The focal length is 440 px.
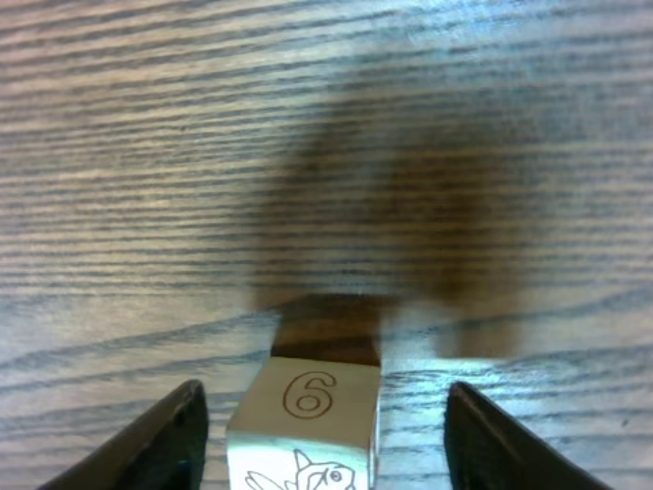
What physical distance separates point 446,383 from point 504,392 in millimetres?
14

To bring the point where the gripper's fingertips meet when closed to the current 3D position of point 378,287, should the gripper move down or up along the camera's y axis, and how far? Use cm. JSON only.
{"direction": "up", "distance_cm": 2.4}

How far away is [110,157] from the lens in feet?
0.37

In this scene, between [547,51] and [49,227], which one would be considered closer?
[547,51]

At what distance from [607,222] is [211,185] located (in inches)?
3.54

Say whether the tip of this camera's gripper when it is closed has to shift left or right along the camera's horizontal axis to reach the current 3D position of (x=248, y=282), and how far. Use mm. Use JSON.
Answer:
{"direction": "left", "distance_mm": 20}

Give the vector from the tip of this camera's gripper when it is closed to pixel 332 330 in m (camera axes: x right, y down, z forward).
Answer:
(0.002, -0.013, 0.019)

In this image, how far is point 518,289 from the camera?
0.332ft

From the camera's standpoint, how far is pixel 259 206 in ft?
0.35

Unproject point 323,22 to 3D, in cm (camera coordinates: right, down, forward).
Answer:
(-0.1, -4.7, 9.3)

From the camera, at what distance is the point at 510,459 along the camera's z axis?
6.3cm

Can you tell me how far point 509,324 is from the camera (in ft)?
0.34

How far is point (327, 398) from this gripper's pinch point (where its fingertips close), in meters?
0.006

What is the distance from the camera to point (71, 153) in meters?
0.11

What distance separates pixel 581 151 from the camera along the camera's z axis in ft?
0.30

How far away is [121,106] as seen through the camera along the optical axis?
4.23 inches

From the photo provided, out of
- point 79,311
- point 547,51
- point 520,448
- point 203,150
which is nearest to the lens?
point 520,448

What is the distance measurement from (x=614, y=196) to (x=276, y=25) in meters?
0.08

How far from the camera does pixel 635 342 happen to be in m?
0.10

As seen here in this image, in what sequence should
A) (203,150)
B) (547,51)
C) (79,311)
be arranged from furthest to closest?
(79,311) → (203,150) → (547,51)

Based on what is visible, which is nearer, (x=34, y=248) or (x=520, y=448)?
(x=520, y=448)

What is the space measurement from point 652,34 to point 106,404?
0.17 meters

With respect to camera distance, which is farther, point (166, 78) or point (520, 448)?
point (166, 78)

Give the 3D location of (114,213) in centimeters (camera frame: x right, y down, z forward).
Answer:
(-5.6, -0.9, 11.7)

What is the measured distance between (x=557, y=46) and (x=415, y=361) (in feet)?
0.25

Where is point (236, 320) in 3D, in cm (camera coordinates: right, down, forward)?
(-2.4, 2.0, 11.9)

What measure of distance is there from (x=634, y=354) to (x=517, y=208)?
1.73 inches
